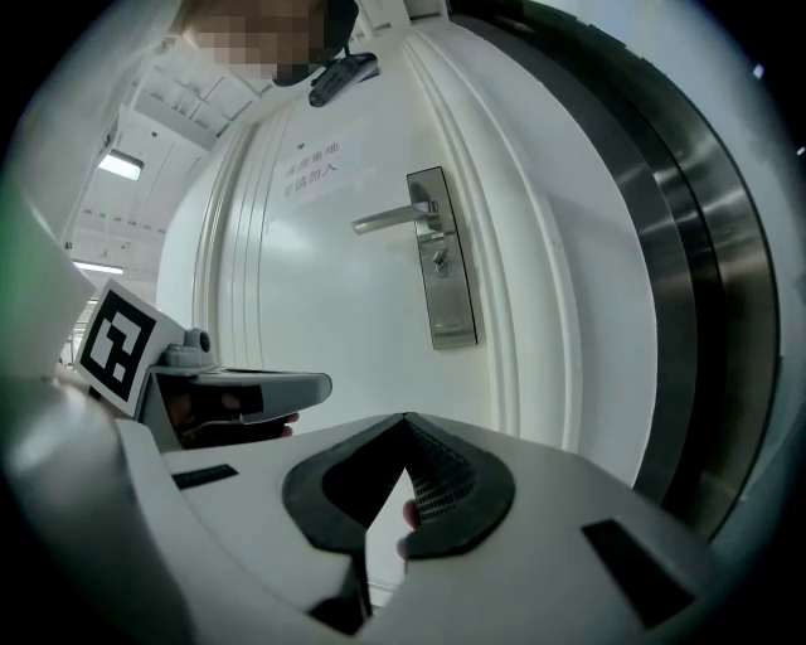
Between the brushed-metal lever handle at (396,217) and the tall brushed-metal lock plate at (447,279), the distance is 0.123 metres.
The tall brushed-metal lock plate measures 0.071 metres across.
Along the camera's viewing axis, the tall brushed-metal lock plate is 0.294 metres out.
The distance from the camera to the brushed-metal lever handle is 0.258 metres.
